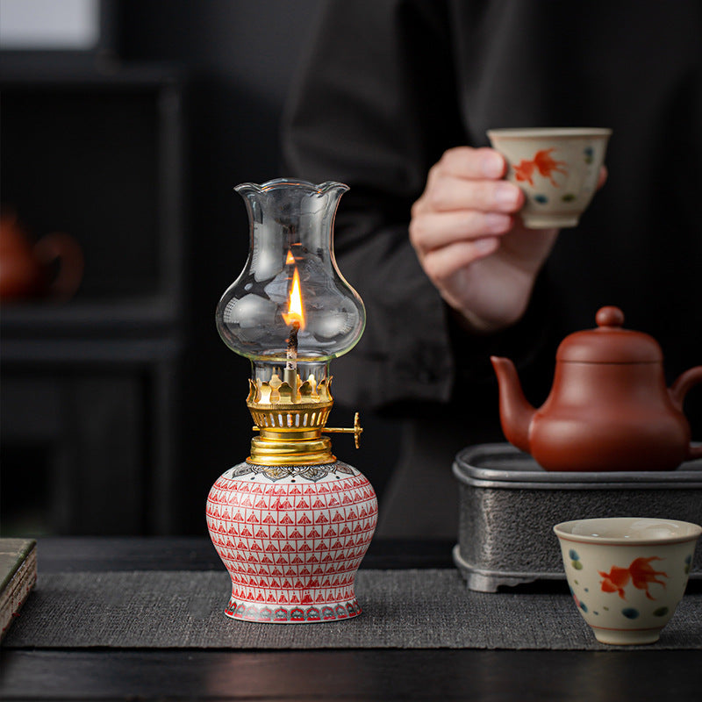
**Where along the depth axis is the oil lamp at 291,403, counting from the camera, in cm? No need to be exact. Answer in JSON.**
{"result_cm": 72}

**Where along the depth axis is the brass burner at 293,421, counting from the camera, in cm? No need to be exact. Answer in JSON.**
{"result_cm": 72}

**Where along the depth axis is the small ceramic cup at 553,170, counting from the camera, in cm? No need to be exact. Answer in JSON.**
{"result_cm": 83}

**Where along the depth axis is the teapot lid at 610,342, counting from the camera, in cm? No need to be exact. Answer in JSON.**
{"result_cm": 76}

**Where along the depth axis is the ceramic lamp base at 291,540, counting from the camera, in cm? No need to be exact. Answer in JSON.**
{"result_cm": 70}

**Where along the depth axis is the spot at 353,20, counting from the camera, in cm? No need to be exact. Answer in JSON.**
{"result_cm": 113}

